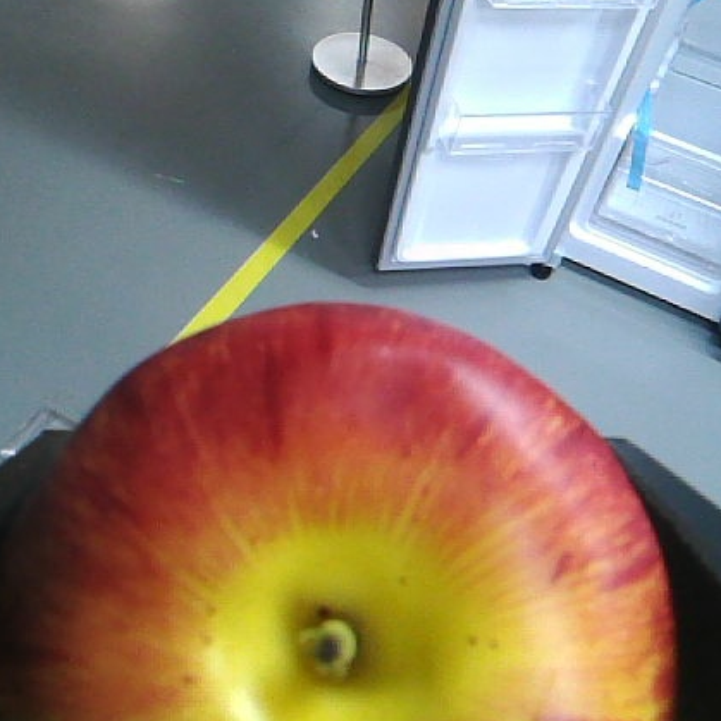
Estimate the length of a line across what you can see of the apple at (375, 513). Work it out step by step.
Physical size ~ 6.7 cm
Opposite edges: (19, 513), (644, 513)
Size in the image = 644 - 19 = 625 px
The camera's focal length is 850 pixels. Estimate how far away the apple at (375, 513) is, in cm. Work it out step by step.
Depth = focal length * physical size / size in the image = 850 * 6.7 / 625 = 9.1 cm
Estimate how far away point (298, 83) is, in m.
2.228
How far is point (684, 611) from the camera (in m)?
0.088
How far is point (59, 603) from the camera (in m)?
0.082
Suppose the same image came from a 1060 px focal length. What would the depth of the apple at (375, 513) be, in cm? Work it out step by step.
Depth = focal length * physical size / size in the image = 1060 * 6.7 / 625 = 11.4 cm
